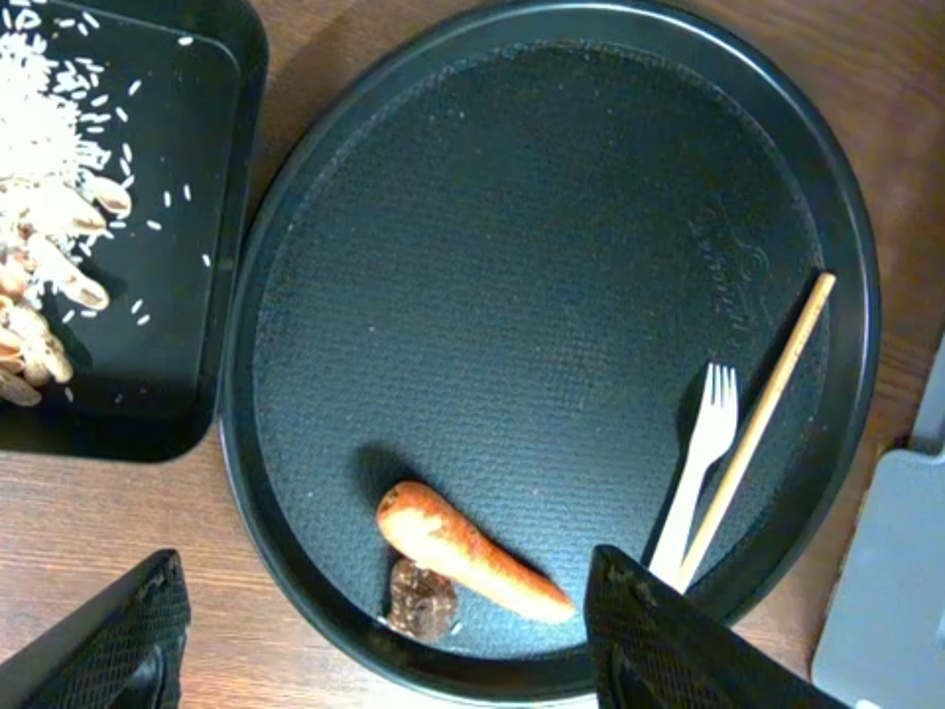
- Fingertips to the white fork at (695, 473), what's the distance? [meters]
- The white fork at (695, 473) is 0.320 meters away.
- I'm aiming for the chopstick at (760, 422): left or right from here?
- Going by the photo, right.
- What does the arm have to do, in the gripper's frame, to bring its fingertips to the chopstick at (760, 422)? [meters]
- Move the gripper 0.214 meters right, 0.125 meters down and 0.246 meters forward.
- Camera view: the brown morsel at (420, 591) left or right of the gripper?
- I'm going with right.
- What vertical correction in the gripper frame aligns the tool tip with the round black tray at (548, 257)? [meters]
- Move 0.024 meters down.
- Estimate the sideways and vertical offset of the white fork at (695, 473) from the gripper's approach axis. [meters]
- It's 0.171 meters right and 0.147 meters down.
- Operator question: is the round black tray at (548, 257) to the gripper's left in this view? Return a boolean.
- False
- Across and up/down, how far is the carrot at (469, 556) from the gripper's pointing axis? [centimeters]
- In the tool frame, pointing the fingers straight at the carrot at (469, 556) calls for a shift of 3.8 centimeters right and 16.2 centimeters down.
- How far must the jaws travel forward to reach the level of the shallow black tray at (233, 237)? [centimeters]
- Approx. 20.1 centimeters.
